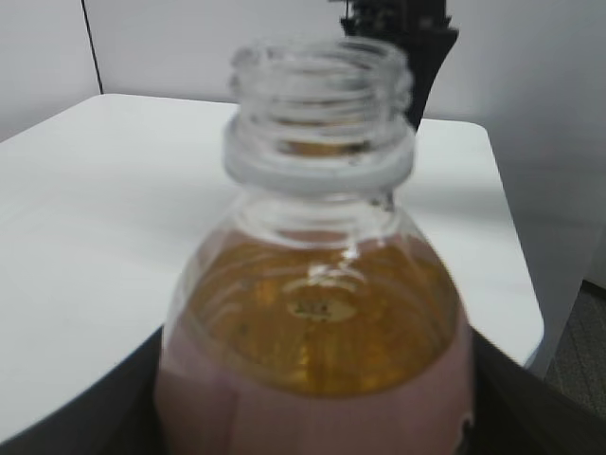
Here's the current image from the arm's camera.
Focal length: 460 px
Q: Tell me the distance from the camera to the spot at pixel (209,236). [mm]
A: The spot at pixel (209,236) has a depth from the camera of 363 mm.
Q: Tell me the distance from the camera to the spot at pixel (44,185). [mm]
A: The spot at pixel (44,185) has a depth from the camera of 432 mm.
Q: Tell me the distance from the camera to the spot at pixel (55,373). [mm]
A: The spot at pixel (55,373) has a depth from the camera of 258 mm.
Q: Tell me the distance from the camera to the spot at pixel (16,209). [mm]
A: The spot at pixel (16,209) has a depth from the camera of 397 mm.
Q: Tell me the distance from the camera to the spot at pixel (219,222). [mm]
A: The spot at pixel (219,222) has a depth from the camera of 384 mm.
